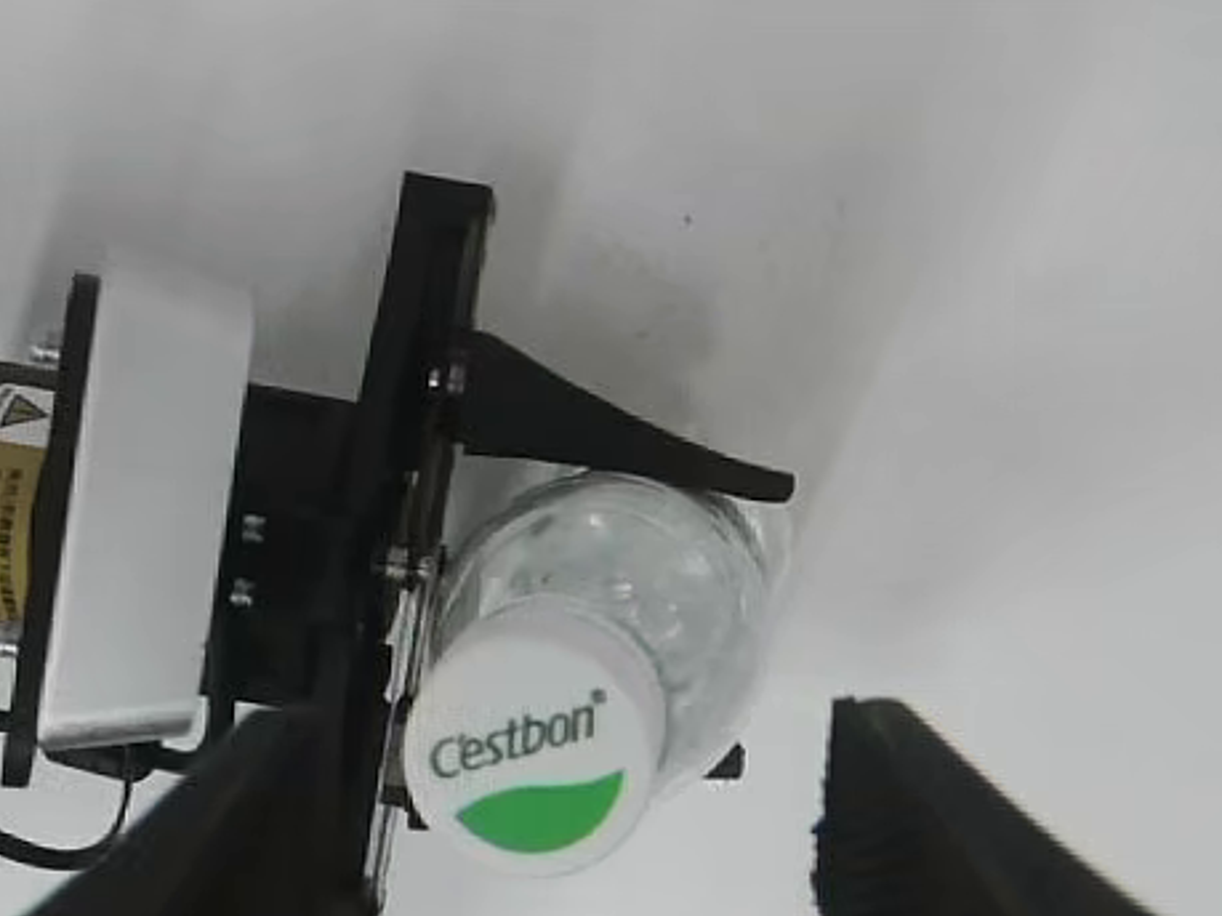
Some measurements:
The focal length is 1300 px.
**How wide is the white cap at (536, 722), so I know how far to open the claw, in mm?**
around 31mm

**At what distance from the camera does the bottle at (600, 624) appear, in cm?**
around 16.4cm

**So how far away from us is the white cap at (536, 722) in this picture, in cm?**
around 16.2cm

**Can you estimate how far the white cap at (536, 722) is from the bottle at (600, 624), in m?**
around 0.015m

